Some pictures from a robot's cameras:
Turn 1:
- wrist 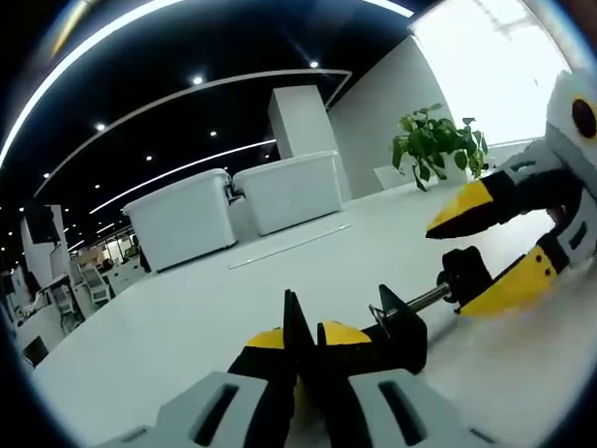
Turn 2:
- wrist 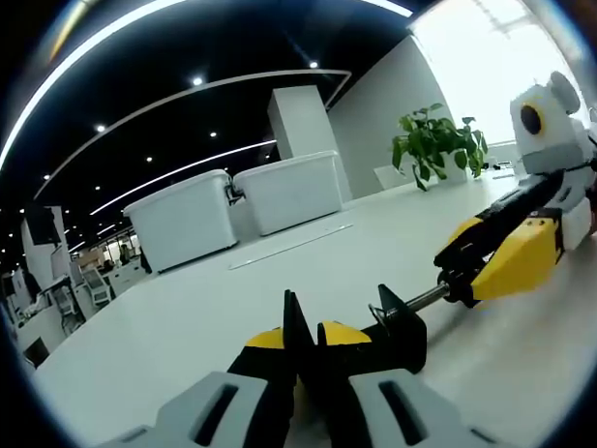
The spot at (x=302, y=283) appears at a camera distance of 0.24 meters.
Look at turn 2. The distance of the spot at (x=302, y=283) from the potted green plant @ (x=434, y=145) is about 0.66 meters.
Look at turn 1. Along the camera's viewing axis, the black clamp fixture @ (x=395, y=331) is 0.08 meters out.
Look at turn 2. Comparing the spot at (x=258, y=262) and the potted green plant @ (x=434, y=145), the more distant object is the potted green plant @ (x=434, y=145).
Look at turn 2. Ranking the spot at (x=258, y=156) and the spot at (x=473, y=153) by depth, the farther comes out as the spot at (x=258, y=156).
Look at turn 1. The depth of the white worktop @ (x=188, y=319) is 0.22 meters.
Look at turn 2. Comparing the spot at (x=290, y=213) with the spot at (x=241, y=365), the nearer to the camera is the spot at (x=241, y=365).
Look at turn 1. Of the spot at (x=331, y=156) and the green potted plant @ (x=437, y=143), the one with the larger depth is the spot at (x=331, y=156).
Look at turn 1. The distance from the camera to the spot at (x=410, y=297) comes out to 0.14 meters.
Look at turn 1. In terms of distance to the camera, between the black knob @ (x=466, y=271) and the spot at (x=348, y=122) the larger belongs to the spot at (x=348, y=122).
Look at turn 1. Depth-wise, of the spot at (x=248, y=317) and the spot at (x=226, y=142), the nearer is the spot at (x=248, y=317).
